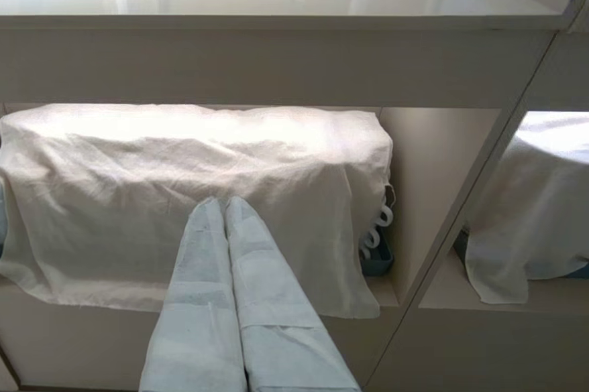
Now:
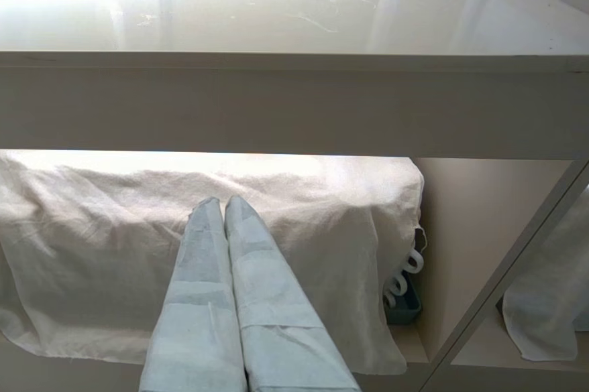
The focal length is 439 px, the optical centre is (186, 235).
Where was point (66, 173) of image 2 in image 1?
[75, 140]
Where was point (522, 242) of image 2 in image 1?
[468, 184]
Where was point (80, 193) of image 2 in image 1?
[87, 158]
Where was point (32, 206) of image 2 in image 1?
[45, 170]
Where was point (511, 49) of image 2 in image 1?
[442, 11]
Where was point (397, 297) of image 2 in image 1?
[371, 250]
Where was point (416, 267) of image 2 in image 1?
[386, 220]
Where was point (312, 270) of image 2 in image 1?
[294, 222]
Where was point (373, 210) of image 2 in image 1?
[346, 167]
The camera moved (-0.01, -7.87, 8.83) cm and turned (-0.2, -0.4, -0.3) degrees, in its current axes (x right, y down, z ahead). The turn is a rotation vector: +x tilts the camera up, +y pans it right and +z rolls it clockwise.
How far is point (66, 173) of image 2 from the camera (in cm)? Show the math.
In image 1: (75, 140)
Lens distortion: small
Without the rotation = (75, 140) rotated by (0.2, 0.4, 0.3) degrees = (79, 138)
Shift in y = 138 − 173 = -35 px
Pixels from centre = 138 − 235 = -97 px
Depth = (focal length × move down − pixels from centre × move ahead) / shift = (439 × (-7.87) − (-97) × 8.83) / (-35) = (-3454.93 − (-856.51)) / (-35) = -2598.42 / (-35) = 74.2 cm
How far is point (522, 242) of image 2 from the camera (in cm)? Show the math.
In image 1: (468, 184)
Lens distortion: small
Without the rotation = (468, 184) rotated by (0.2, 0.4, 0.3) degrees = (473, 184)
Shift in y = 184 − 242 = -58 px
Pixels from centre = 184 − 235 = -51 px
Depth = (focal length × move down − pixels from centre × move ahead) / shift = (439 × (-7.87) − (-51) × 8.83) / (-58) = (-3454.93 − (-450.33)) / (-58) = -3004.6 / (-58) = 51.8 cm
